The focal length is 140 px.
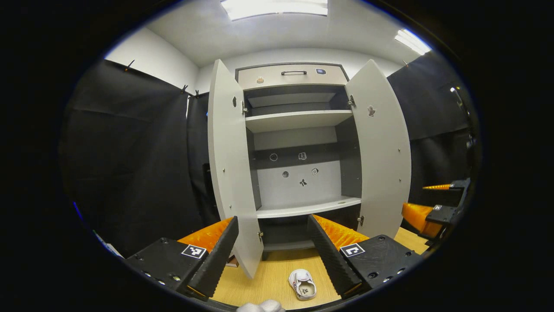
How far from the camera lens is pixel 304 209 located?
0.517 metres

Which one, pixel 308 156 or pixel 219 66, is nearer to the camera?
pixel 219 66

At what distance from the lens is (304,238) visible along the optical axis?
534 mm

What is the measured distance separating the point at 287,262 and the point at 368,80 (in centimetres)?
92.4

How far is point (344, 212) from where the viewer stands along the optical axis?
61.9 cm

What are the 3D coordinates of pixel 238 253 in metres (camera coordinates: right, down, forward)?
(-0.089, 0.255, 0.243)

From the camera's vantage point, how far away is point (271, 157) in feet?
2.258

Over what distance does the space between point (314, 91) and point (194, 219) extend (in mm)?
1197

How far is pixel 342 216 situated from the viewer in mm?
636

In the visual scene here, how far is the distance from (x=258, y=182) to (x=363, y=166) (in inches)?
19.53

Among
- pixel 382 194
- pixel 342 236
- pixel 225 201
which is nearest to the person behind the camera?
pixel 342 236

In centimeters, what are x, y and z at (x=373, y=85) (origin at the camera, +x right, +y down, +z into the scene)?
(32.1, -27.1, 31.1)

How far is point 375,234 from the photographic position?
34.3cm

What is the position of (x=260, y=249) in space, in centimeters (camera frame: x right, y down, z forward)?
(-6.2, 41.8, 44.0)

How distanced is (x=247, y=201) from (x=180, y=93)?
1.077m

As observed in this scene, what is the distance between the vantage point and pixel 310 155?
69.2cm

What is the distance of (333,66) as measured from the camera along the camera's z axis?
533 mm

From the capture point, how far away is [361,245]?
64mm

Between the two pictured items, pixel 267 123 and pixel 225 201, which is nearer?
pixel 225 201

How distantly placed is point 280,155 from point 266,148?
81mm

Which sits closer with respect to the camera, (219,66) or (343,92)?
(219,66)

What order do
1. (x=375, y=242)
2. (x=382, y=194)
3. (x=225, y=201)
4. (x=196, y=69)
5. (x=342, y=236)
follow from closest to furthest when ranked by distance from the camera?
1. (x=375, y=242)
2. (x=342, y=236)
3. (x=225, y=201)
4. (x=382, y=194)
5. (x=196, y=69)

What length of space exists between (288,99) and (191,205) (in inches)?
39.90
